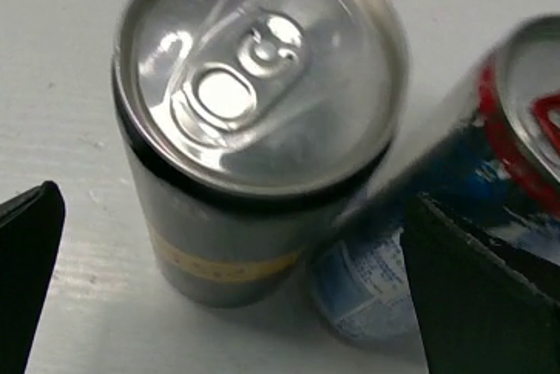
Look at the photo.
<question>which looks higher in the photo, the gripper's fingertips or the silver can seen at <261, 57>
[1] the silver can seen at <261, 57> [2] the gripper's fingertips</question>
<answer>1</answer>
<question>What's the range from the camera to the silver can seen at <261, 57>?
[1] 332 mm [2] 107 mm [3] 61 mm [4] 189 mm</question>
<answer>2</answer>
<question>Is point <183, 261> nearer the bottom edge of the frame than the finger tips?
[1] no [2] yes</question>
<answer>2</answer>
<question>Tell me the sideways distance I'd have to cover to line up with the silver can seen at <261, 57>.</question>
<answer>right: 7 mm</answer>
